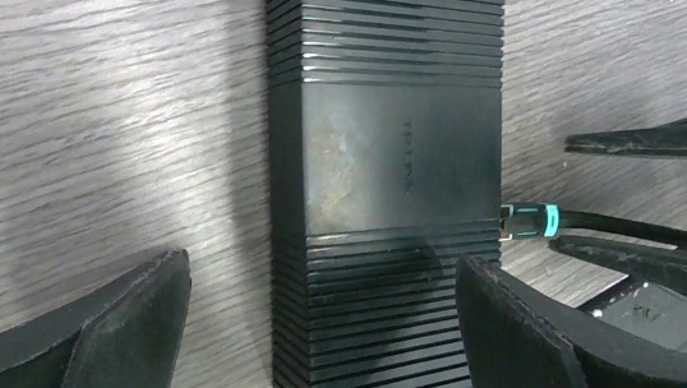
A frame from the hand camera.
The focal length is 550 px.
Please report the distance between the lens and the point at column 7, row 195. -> 13.1 cm
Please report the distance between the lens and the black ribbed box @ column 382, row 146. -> 14.8 cm
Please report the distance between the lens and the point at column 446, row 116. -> 15.6 cm
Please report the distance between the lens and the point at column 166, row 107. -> 14.6 cm
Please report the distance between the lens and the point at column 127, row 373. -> 10.4 cm
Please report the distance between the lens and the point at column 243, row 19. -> 15.4 cm
